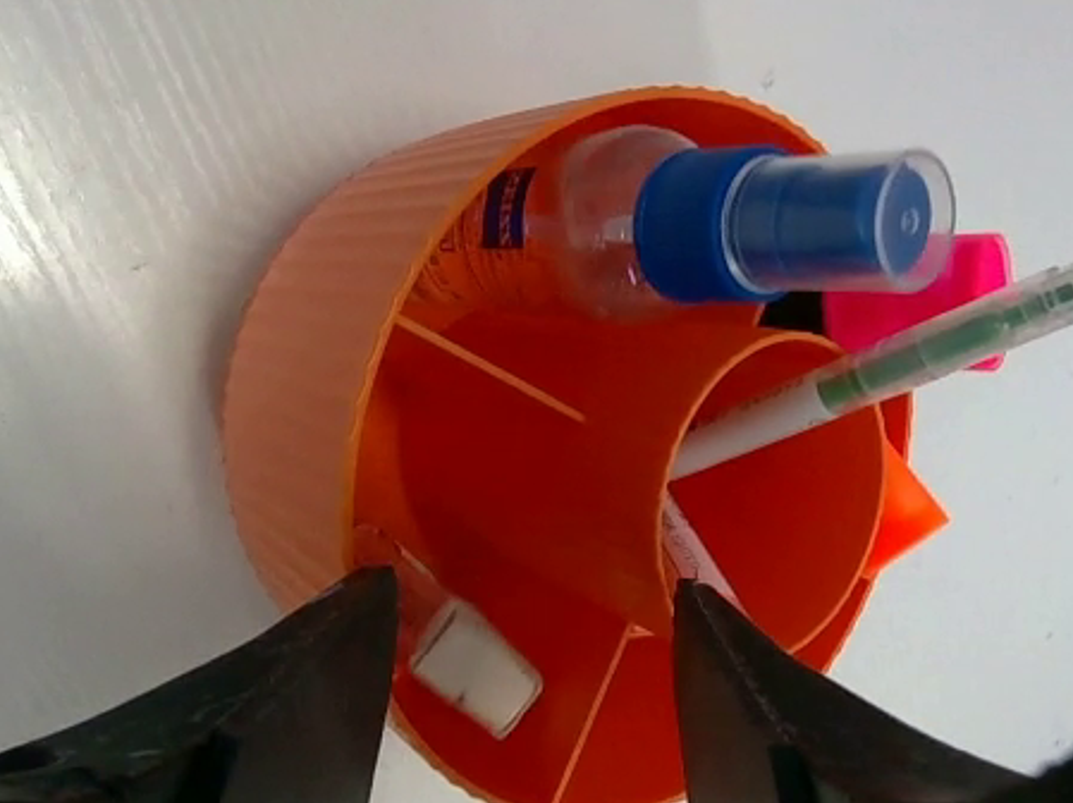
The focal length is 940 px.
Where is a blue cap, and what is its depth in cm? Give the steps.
Location: (677, 218)
Edge pixels: (705, 151), (710, 299)
Span in the image = √((710 - 705)² + (299 - 151)²) = 148 px
Physical span ≈ 2.1 cm
Depth = focal length · physical span / span in the image = 940 · 2.1 / 148 = 13.3 cm
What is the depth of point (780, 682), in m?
0.10
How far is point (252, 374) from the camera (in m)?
0.19
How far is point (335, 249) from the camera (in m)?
0.17
